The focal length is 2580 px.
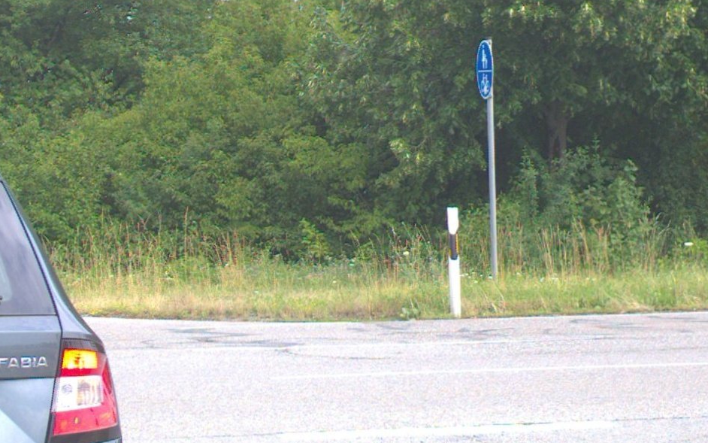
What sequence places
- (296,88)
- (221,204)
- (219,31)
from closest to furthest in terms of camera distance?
(221,204) → (296,88) → (219,31)

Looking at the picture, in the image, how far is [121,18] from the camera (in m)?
39.0

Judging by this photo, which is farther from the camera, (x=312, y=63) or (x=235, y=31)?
(x=235, y=31)

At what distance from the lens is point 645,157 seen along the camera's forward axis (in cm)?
3785

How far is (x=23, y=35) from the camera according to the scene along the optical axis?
139 ft

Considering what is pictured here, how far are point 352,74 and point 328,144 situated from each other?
48.2 inches

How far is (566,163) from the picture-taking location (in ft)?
110

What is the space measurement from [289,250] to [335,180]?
6.34ft

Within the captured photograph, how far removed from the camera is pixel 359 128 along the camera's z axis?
3511 cm

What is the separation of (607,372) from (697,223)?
1955cm

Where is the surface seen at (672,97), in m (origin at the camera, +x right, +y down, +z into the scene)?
(4.08, -1.59, 33.12)

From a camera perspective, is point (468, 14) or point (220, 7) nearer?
point (468, 14)

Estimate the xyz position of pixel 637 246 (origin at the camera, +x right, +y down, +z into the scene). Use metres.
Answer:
(3.56, 0.31, 32.37)

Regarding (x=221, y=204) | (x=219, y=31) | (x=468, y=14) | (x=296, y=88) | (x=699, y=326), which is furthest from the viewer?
(x=219, y=31)

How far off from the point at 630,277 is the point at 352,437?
47.2ft

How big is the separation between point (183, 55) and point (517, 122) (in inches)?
294

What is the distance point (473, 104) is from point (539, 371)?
16.3 meters

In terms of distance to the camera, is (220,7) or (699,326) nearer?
(699,326)

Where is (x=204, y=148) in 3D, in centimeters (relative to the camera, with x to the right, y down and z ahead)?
(-206, -99, 3544)

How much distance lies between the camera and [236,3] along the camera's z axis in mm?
41022

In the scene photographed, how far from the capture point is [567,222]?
32173 millimetres

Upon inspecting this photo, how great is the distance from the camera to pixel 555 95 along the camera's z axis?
106ft

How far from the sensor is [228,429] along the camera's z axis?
12876 millimetres
